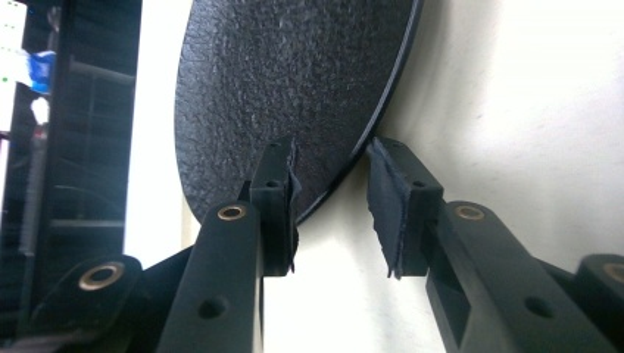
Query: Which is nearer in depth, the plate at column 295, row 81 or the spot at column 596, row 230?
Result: The spot at column 596, row 230
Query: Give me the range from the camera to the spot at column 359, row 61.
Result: Roughly 13.2 cm
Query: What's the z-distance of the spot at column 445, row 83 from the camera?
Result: Roughly 11.8 cm
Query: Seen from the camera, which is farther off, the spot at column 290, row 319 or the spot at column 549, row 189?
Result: The spot at column 290, row 319
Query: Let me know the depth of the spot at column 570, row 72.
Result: Roughly 9.0 cm
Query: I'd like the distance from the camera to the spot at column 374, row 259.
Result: Roughly 13.1 cm
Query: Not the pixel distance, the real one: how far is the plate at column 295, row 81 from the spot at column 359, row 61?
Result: Roughly 5.0 cm
